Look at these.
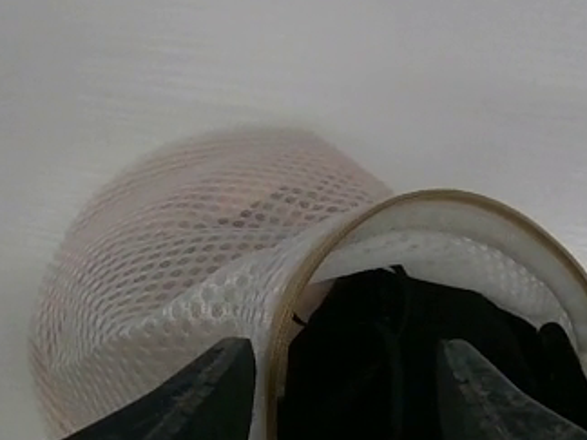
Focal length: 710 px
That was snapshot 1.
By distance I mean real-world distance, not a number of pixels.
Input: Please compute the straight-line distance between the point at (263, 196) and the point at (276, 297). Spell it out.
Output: Ten centimetres
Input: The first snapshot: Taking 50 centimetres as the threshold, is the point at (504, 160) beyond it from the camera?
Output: No
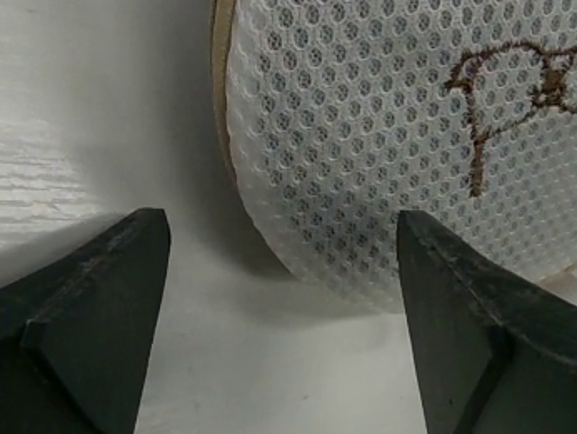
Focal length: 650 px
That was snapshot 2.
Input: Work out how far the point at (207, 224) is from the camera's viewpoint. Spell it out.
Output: Sixteen centimetres
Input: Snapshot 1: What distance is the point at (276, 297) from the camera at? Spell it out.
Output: Nineteen centimetres
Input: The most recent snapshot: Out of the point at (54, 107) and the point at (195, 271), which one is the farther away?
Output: The point at (195, 271)
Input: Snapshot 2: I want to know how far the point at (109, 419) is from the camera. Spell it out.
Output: Eleven centimetres
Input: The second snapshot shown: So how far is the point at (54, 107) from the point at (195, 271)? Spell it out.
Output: Five centimetres
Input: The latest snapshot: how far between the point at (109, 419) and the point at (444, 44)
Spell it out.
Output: Ten centimetres
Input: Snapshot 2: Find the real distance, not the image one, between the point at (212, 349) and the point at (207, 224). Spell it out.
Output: Three centimetres
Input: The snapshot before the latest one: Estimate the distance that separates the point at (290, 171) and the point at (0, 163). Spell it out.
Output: Twelve centimetres
